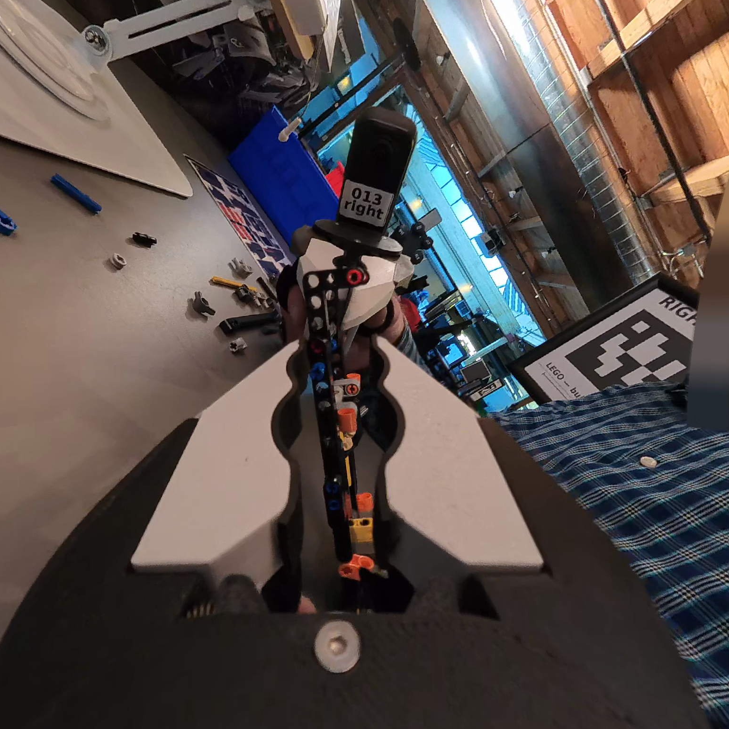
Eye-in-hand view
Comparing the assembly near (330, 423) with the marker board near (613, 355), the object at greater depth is the marker board.
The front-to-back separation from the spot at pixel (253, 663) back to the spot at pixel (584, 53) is 3631 mm.
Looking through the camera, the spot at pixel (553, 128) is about 3904 mm away.
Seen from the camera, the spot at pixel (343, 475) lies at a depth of 147 mm.
